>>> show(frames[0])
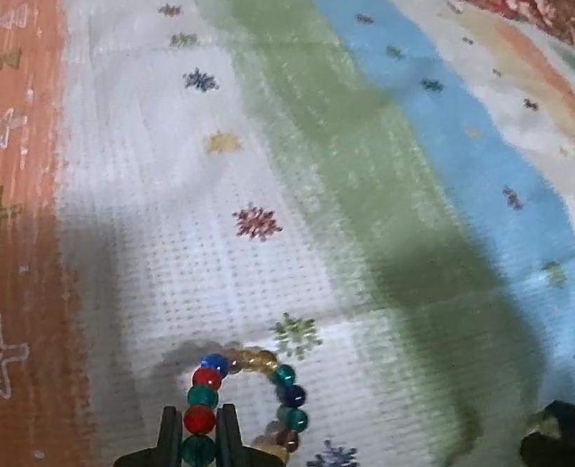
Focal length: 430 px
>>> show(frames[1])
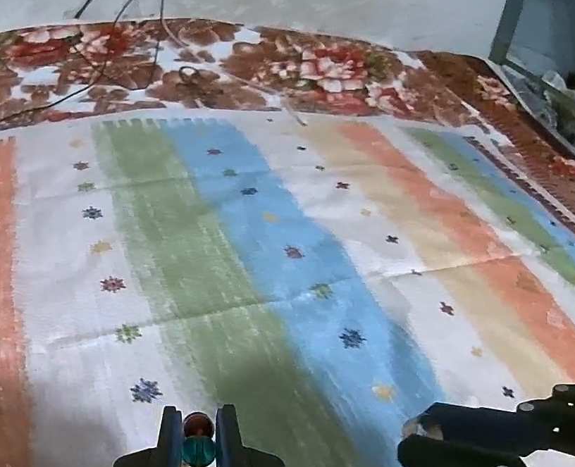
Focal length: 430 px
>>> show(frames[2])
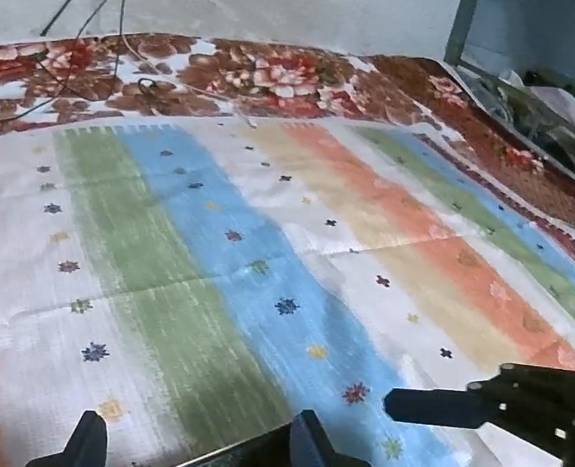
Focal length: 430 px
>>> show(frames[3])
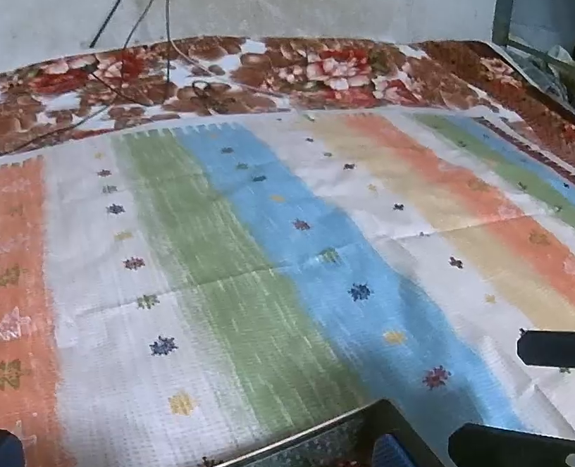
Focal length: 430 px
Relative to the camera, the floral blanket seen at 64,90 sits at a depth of 846 millimeters.
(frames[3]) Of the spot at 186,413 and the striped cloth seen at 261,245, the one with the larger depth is the striped cloth seen at 261,245.
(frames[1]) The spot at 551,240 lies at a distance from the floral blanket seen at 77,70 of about 950 millimeters.
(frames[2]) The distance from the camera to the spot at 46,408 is 262 millimeters.
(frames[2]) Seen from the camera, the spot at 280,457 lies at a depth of 259 millimeters.
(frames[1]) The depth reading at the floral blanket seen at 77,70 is 751 millimeters.
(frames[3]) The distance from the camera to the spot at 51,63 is 915 millimeters.
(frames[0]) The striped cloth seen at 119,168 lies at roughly 207 millimeters from the camera.
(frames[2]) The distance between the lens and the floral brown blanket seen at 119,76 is 874 millimeters.
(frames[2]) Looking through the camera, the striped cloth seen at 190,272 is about 434 millimeters away.
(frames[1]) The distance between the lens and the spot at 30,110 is 619 millimeters.
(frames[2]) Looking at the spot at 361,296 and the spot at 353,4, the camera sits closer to the spot at 361,296.
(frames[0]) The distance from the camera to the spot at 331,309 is 192 millimeters.
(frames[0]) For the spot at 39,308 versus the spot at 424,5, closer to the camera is the spot at 39,308.
